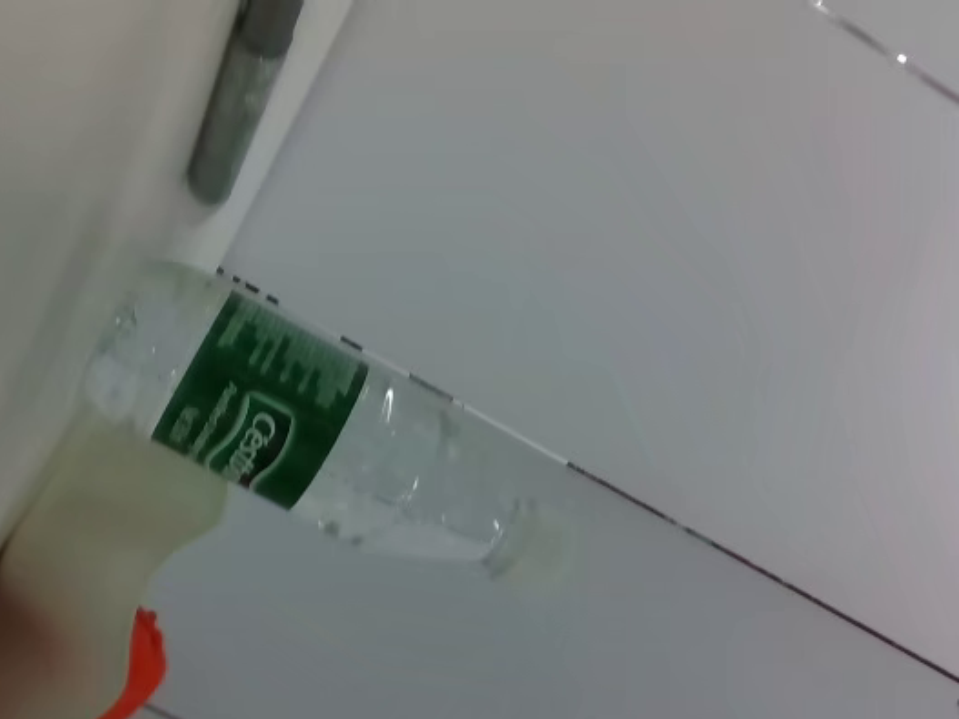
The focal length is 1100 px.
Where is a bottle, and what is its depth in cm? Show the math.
Pixel: (313, 446)
Edge pixels: (114, 321), (559, 553)
Apparent span = √((559 − 114)² + (553 − 321)²) = 502 px
True span ≈ 16.9 cm
Depth = focal length × true span / apparent span = 1100 × 16.9 / 502 = 37.0 cm
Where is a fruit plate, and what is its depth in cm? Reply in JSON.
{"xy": [108, 519], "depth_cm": 38.4}
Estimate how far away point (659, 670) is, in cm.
84.5
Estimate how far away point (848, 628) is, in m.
1.006
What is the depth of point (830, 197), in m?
0.783
